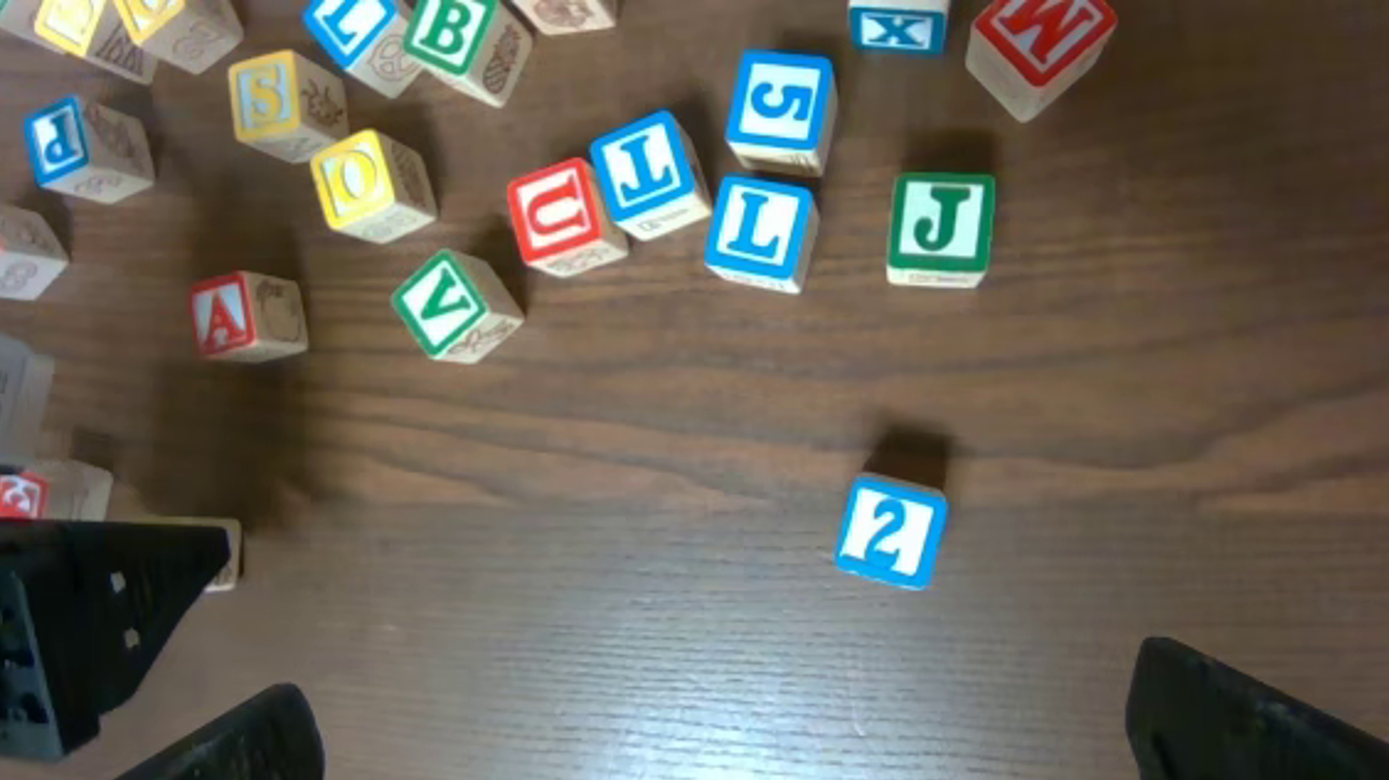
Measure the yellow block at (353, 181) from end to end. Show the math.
Actual size ≈ 2.9 cm
Endpoints: (342, 142), (363, 218)
Size in pixels = √((363 - 342)² + (218 - 142)²) = 79 px
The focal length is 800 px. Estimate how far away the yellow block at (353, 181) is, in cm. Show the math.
Distance from the camera = focal length · actual size / size in pixels = 800 · 2.9 / 79 = 29.4 cm
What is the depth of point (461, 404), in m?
0.318
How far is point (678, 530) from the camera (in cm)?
29.8
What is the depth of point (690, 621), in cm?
29.8
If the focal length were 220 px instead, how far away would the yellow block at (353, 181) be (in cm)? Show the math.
Distance from the camera = focal length · actual size / size in pixels = 220 · 2.9 / 79 = 8.1 cm
